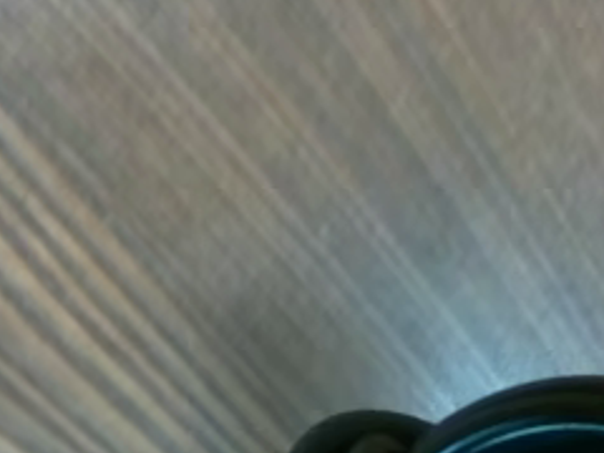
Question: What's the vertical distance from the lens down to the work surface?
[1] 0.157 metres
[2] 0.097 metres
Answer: 1

